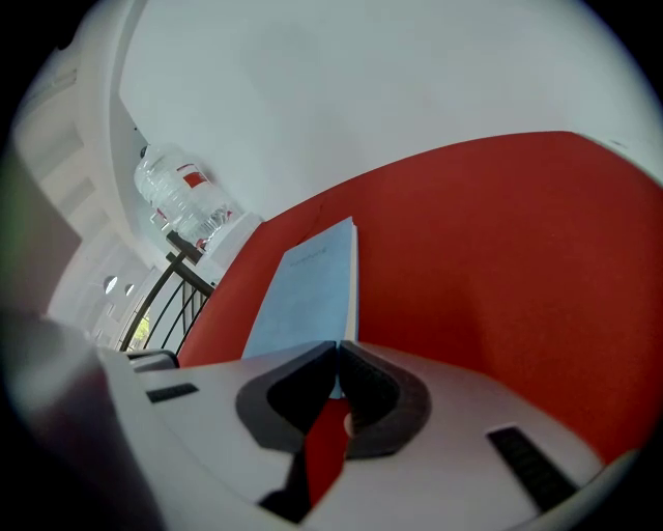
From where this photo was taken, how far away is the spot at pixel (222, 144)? 41.3 cm
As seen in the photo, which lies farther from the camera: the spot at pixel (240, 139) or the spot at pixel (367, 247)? The spot at pixel (240, 139)
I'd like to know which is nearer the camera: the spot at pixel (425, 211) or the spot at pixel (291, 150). The spot at pixel (425, 211)
